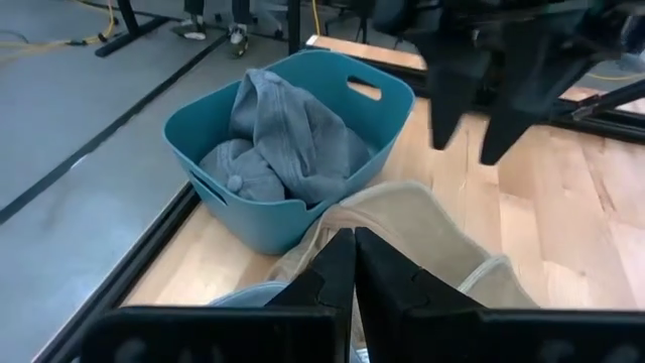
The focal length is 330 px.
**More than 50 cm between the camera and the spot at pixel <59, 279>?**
Yep.

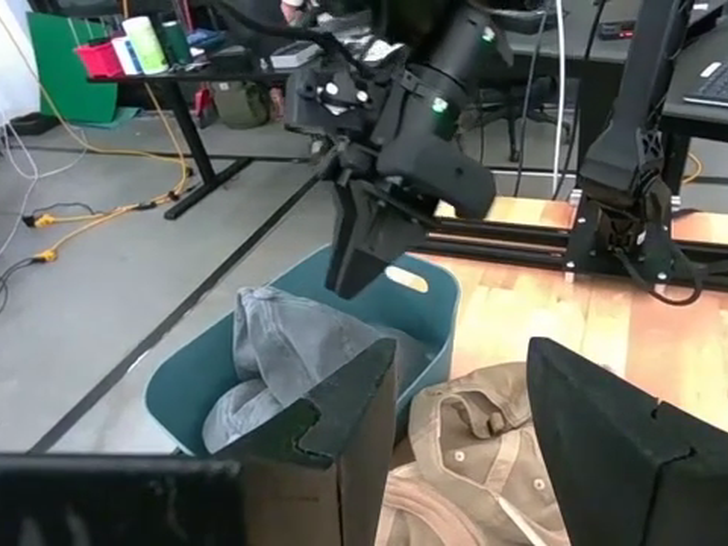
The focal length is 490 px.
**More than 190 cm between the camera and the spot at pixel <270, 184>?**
Yep.

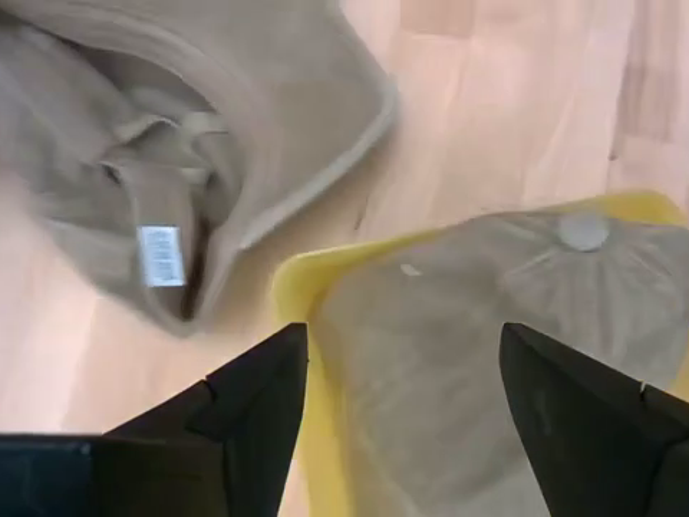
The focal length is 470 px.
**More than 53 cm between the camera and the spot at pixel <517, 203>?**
Nope.

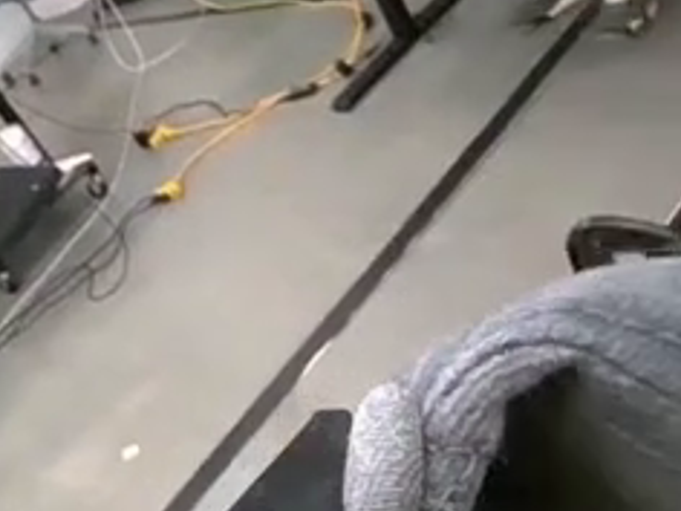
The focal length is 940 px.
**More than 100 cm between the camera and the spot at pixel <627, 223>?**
Nope.

